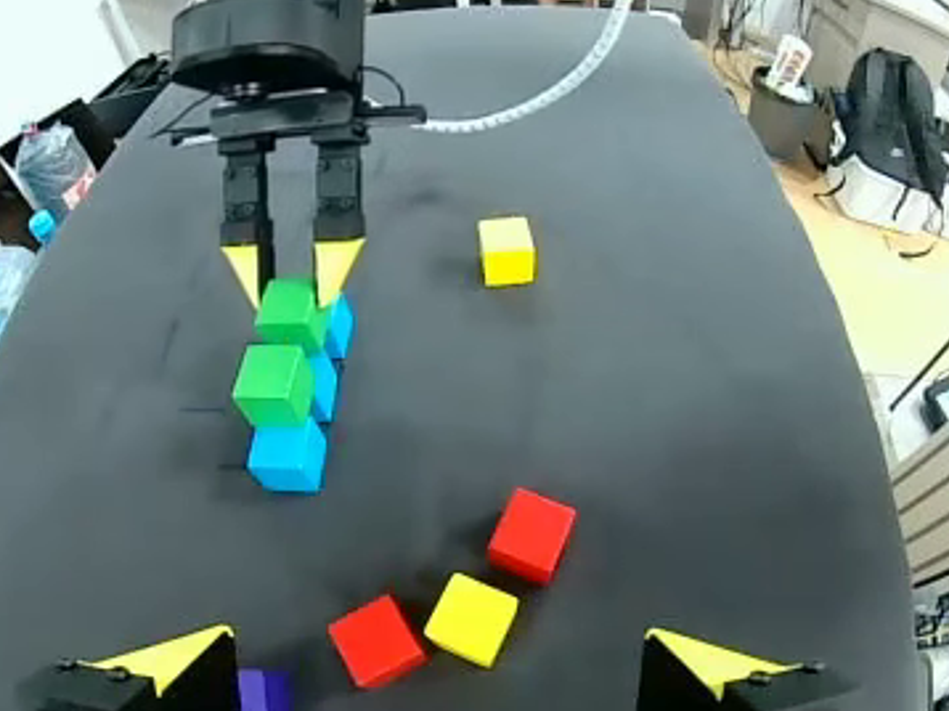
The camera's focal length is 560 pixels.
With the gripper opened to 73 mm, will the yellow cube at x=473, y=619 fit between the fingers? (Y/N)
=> Y
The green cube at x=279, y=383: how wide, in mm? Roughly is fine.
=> 39 mm
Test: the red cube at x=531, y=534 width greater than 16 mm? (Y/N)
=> Y
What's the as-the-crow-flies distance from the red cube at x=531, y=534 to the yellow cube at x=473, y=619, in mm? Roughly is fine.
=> 45 mm
